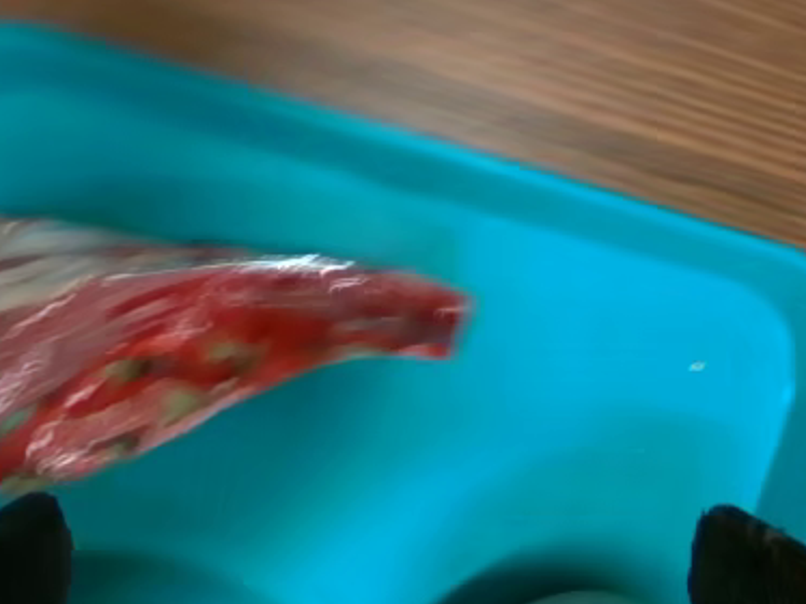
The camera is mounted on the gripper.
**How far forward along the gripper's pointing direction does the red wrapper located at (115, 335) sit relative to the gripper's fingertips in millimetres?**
Projected onto the approach axis, the distance from the fingertips to the red wrapper comes to 74 mm.

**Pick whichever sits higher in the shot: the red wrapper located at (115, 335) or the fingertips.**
The red wrapper located at (115, 335) is higher in the shot.

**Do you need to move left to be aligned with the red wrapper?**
Yes.

